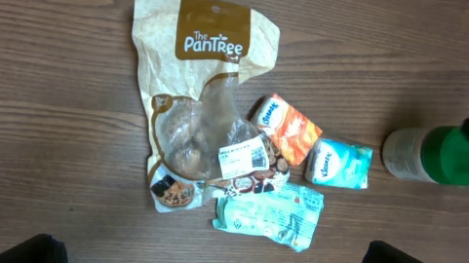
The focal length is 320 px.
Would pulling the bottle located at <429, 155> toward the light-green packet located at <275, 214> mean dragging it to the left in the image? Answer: Yes
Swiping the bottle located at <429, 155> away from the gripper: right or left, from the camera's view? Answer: Right
